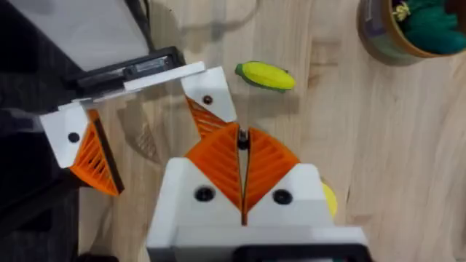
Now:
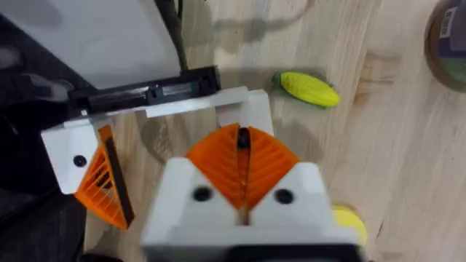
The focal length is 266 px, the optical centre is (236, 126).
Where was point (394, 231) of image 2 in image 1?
[360, 194]
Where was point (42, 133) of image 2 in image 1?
[40, 116]
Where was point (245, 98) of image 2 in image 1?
[204, 71]
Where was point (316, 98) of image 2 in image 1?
[274, 82]
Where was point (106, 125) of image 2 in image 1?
[94, 109]
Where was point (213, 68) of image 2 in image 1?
[175, 47]
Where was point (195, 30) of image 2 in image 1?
[164, 37]
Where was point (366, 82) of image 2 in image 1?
[316, 66]
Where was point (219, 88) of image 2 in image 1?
[182, 64]
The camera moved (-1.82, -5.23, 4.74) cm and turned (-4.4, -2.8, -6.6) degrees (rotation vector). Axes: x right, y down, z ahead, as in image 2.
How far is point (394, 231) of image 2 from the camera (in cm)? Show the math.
Match in image 1: (360, 194)
Lens distortion: small
Corrected for the turn = (360, 194) rotated by (4.4, 2.8, 6.6) degrees = (366, 188)
Parallax in y = 188 − 231 = -43 px
Pixels from centre = 188 − 126 = 62 px
Depth = (focal length × move down − pixels from centre × move ahead) / parallax = (266 × (-5.23) − 62 × 4.74) / (-43) = (-1391.18 − 293.88) / (-43) = -1685.06 / (-43) = 39.2 cm
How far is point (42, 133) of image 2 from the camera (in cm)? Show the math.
Match in image 1: (40, 116)
Lens distortion: small
Corrected for the turn = (40, 116) rotated by (4.4, 2.8, 6.6) degrees = (61, 75)
Parallax in y = 75 − 133 = -58 px
Pixels from centre = 75 − 126 = -51 px
Depth = (focal length × move down − pixels from centre × move ahead) / parallax = (266 × (-5.23) − (-51) × 4.74) / (-58) = (-1391.18 − (-241.74)) / (-58) = -1149.44 / (-58) = 19.8 cm
